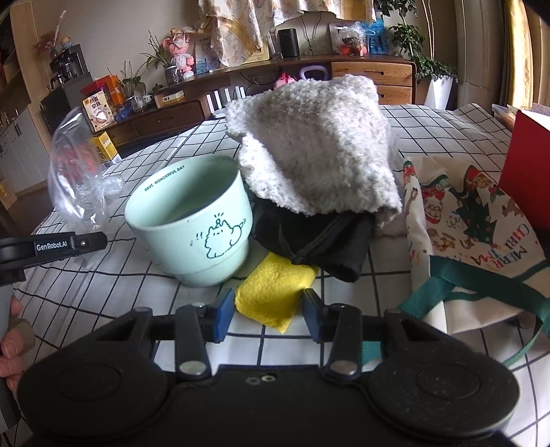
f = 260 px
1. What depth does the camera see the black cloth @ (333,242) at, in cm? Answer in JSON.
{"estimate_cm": 16.4}
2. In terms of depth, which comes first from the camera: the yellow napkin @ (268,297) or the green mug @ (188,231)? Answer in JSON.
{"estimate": "green mug"}
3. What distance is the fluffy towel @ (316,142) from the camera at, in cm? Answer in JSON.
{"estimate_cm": 17.0}
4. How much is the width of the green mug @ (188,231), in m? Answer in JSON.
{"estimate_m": 0.076}
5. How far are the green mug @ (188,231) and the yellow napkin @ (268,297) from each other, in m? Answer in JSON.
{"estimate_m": 0.063}
